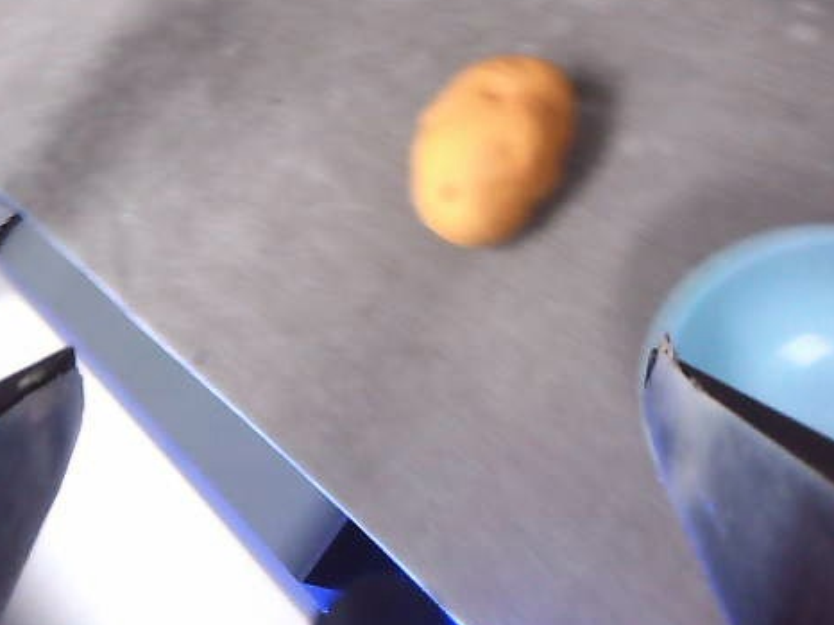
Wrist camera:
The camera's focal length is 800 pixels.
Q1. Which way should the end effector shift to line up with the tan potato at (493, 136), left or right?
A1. right

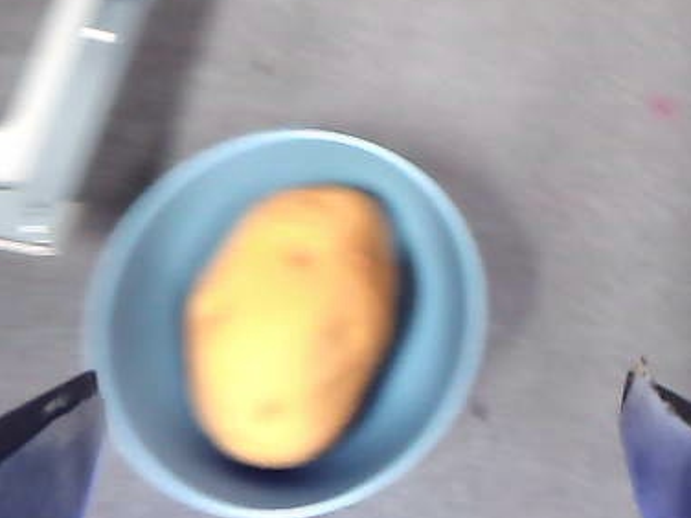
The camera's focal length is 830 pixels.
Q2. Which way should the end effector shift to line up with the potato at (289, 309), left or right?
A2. left

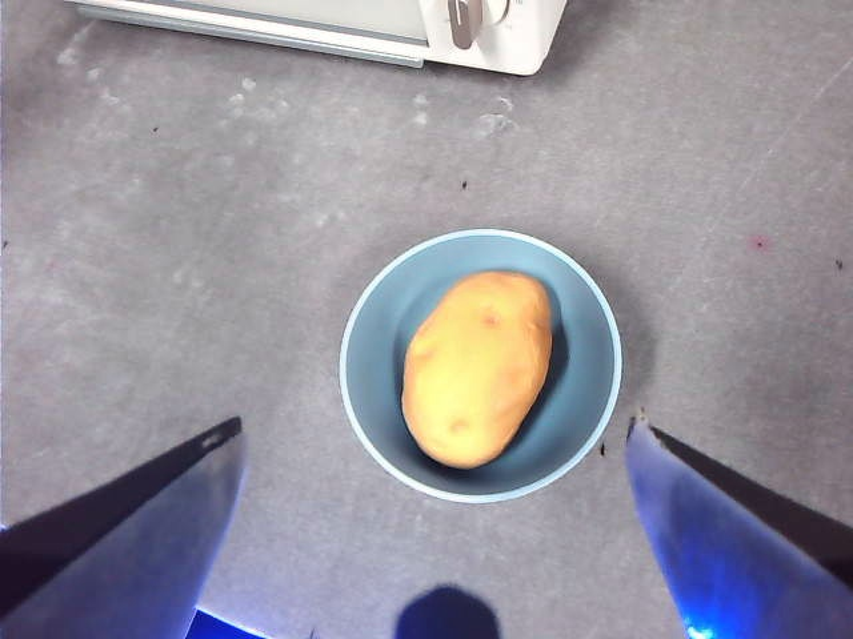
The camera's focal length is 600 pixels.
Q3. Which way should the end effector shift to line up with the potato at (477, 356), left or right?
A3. right

